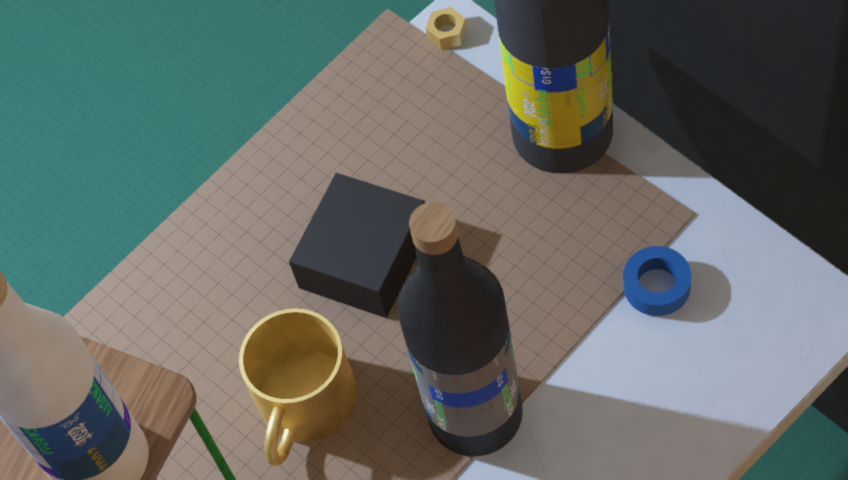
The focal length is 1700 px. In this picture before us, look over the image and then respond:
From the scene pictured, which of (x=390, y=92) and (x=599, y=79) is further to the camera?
(x=390, y=92)

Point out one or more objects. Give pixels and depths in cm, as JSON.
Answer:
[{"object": "mug", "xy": [293, 371], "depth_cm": 138.5}]

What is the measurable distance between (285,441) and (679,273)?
34.3 centimetres

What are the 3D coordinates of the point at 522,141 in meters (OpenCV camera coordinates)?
(0.083, -0.083, 1.438)

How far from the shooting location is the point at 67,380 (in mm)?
895

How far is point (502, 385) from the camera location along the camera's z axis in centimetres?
125.2

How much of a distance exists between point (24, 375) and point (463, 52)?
0.738 metres

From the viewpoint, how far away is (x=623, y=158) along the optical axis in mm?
1457

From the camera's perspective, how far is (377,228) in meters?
1.392

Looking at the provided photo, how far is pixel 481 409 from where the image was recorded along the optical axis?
1.261 m

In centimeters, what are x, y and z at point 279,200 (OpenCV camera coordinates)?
(-12.5, -3.4, 147.4)

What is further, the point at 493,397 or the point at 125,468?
the point at 493,397

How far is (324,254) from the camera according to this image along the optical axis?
4.547 ft

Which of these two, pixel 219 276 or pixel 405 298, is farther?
pixel 219 276

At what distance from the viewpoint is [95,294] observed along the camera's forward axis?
144.9 cm

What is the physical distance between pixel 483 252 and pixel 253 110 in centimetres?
95.1

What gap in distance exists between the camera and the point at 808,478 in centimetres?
196.1

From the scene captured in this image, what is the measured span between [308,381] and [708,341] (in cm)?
32.4
